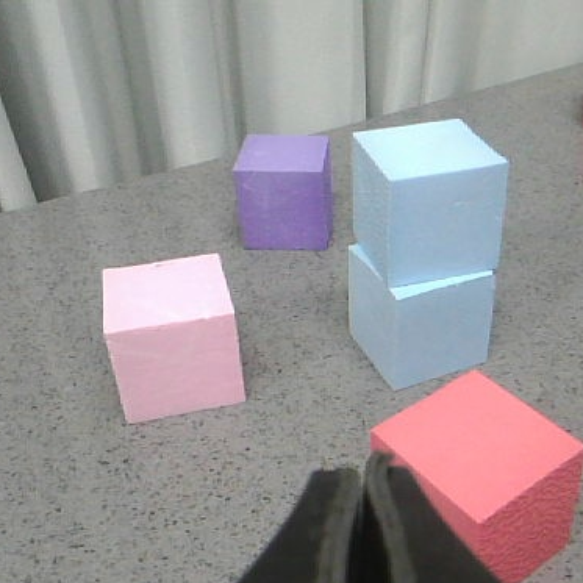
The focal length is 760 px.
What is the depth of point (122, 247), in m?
0.546
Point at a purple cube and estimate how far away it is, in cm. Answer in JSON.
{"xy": [280, 171], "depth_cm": 50.3}
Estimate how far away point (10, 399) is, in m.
0.417
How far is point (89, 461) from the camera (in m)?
0.380
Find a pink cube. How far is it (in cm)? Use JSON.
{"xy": [172, 339], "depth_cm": 37.5}
